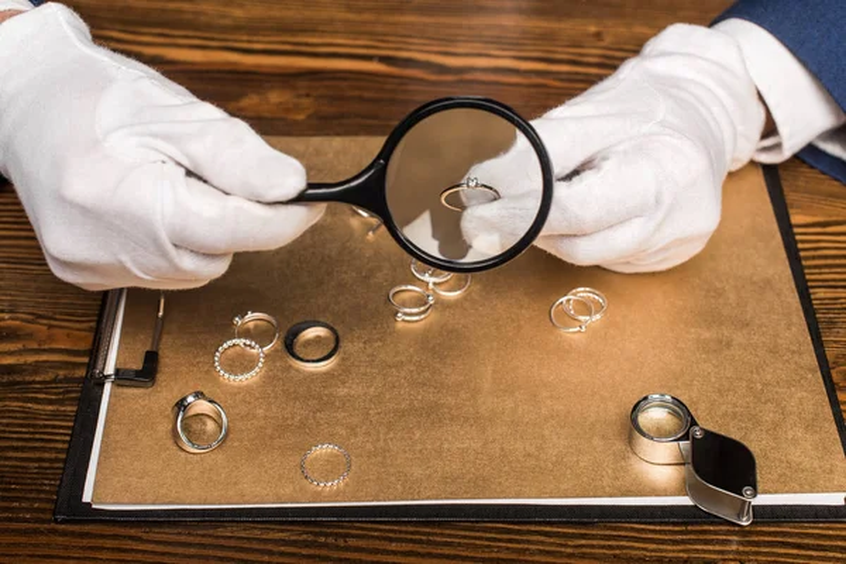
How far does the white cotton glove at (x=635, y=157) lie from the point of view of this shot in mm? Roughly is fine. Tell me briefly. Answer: Roughly 635mm from the viewpoint.
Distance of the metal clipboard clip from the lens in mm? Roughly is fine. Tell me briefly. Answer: Approximately 652mm.
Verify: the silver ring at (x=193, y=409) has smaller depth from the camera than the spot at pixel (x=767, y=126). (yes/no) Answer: Yes
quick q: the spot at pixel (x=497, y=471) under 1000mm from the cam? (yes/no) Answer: Yes
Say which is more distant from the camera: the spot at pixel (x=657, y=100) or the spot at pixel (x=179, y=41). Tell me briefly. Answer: The spot at pixel (x=179, y=41) is further away.
